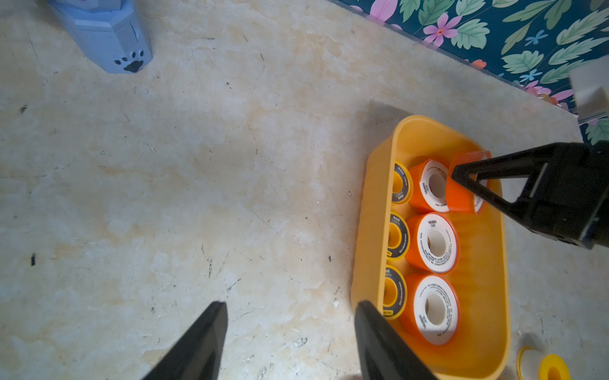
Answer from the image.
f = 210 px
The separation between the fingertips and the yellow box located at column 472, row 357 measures 9.5 inches.
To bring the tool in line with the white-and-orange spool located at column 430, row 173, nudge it right.
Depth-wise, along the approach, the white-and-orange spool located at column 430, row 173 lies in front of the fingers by 7.4 inches.
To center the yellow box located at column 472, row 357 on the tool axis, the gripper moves 7.1 inches to the right and 5.9 inches down.
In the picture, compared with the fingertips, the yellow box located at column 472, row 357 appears lower.
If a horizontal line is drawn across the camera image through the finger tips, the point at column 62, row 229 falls above it.
